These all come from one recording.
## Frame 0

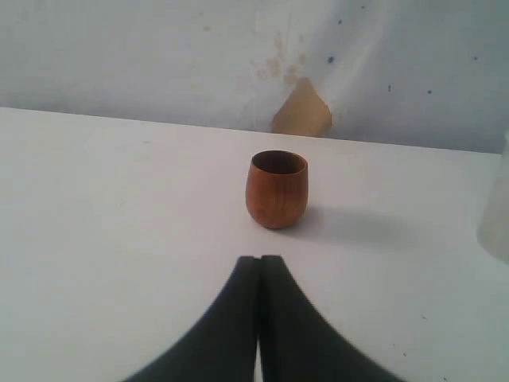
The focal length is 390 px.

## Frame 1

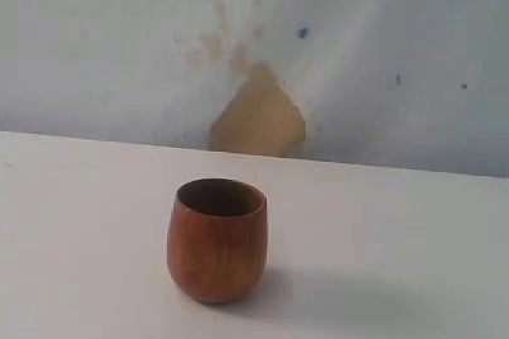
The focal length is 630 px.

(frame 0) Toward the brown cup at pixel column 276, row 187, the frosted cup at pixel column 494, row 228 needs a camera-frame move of 24.1 centimeters to the left, 4.6 centimeters up and 1.5 centimeters back.
